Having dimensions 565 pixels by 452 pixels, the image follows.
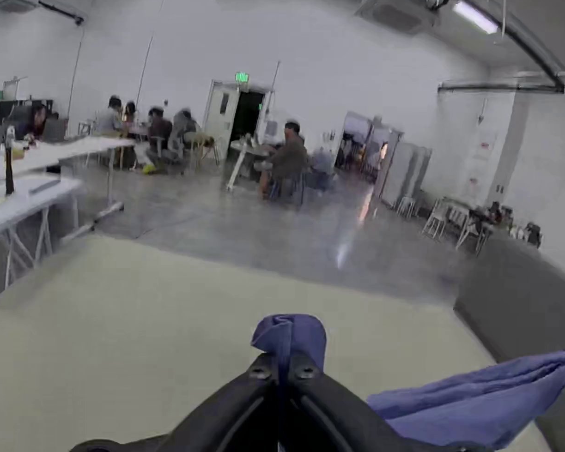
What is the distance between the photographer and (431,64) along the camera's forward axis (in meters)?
5.776

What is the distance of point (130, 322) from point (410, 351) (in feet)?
3.167

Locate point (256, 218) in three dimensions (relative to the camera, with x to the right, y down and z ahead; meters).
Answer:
(-0.338, -0.102, 3.371)

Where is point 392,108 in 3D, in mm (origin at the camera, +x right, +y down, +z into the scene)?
(2959, -3197, 6268)

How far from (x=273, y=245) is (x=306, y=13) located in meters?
6.220

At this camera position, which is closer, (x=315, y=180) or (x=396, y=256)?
(x=396, y=256)

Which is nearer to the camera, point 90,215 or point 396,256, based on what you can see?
point 90,215

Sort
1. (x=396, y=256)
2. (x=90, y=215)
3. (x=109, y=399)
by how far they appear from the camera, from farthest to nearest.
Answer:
(x=396, y=256), (x=90, y=215), (x=109, y=399)

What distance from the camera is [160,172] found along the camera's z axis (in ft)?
14.130

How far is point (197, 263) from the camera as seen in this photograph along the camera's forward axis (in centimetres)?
107.4

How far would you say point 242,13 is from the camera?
5208 mm

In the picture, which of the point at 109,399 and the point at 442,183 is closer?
the point at 109,399

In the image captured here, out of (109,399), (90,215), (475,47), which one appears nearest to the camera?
(109,399)

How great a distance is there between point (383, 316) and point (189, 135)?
4.452m

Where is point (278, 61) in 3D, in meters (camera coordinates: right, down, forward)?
(-0.082, -4.114, 5.756)

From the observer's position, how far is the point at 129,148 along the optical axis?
4.050 meters

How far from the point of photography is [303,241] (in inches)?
120.42

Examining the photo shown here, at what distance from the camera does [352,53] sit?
18.781 ft

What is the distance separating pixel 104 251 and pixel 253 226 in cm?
216.0

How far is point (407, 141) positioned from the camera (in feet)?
21.626

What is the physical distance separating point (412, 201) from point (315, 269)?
4656 millimetres

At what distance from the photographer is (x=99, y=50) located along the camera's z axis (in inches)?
199.76

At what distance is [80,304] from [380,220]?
513.3 centimetres
